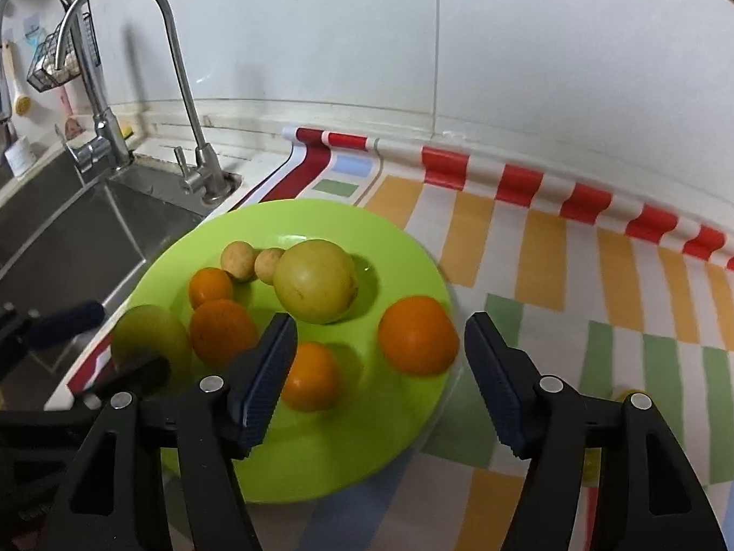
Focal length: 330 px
direction to move the green pear @ (147, 335) to reach the lime green plate @ (355, 230), left or right: right
If the robot picked up the green pear @ (147, 335), it would carry it to the yellow-green pear @ (315, 281) by moving it to the right in the frame.
Measured against the green pear @ (147, 335), the striped cloth @ (619, 305) falls to the right in the image.
Horizontal move in the image needed to bring the striped cloth @ (619, 305) to the orange @ (418, 335): left.
the depth move for the lime green plate @ (355, 230) to reach the green pear @ (147, 335), relative to the camera, is closer
Pushing the striped cloth @ (619, 305) to the green pear @ (147, 335) moves it, in depth from the camera, closer
the lime green plate @ (355, 230) is the destination; in depth from the camera, the orange @ (418, 335) goes farther
